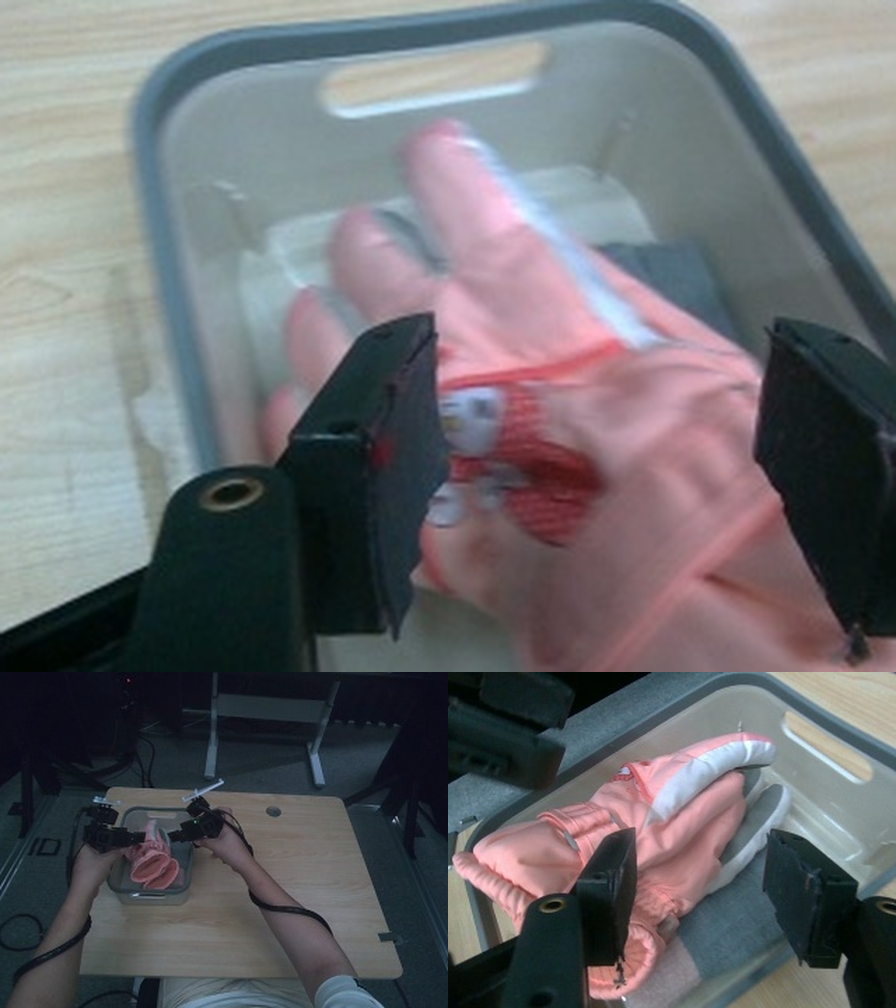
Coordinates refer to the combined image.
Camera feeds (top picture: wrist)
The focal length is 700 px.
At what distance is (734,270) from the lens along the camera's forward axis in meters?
0.250

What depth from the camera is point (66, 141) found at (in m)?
0.304

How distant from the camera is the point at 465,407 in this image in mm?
147

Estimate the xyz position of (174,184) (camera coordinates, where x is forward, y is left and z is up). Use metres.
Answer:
(0.211, 0.078, 0.044)

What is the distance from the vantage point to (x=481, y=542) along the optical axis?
153 mm

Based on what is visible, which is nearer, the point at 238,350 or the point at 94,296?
the point at 238,350

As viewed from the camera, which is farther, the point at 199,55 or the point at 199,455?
the point at 199,55

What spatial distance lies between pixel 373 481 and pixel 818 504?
0.167ft

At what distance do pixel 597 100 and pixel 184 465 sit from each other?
207 mm

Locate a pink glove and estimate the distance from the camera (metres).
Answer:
(532, 285), 0.157 metres

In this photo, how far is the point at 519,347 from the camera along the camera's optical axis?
0.155 meters

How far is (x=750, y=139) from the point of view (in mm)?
228

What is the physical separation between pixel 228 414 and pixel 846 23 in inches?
16.06

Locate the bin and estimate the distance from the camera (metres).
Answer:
[161, 109], 0.208 metres

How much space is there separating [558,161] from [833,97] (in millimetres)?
177

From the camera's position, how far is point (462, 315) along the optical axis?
161 mm

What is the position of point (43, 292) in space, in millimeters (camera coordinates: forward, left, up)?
(272, 146, 16)

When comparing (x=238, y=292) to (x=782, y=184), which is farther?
(x=238, y=292)

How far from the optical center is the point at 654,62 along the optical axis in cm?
25.6
